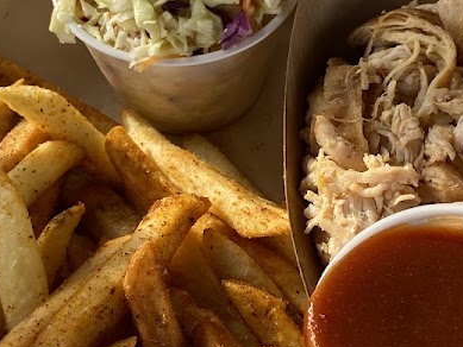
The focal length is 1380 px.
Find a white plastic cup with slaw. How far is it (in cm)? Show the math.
Position in the image: (202, 74)
Edges: (125, 105), (296, 2)
Size in the image = √((296 - 125)² + (105 - 2)²) = 200 px
Real size ≈ 6.0 cm
Distance from the camera = focal length × real size / size in the image = 1380 × 6.0 / 200 = 41.4 cm
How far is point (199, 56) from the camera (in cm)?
39.8
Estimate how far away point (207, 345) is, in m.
0.348
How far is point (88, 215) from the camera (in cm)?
39.4
